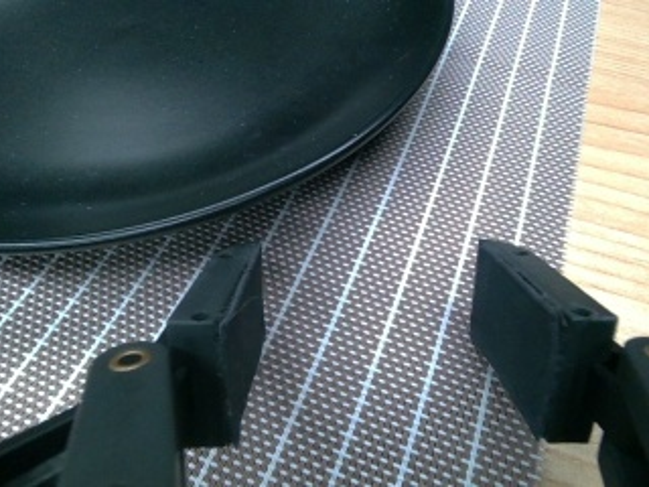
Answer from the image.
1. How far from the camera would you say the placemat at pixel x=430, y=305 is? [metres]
about 0.111 m
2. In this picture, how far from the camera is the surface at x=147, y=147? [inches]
about 5.3 in
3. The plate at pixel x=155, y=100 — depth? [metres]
about 0.145 m
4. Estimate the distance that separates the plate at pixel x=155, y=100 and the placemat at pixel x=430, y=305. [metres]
about 0.109 m
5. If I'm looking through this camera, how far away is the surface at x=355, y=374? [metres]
about 0.103 m
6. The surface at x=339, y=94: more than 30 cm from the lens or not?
no
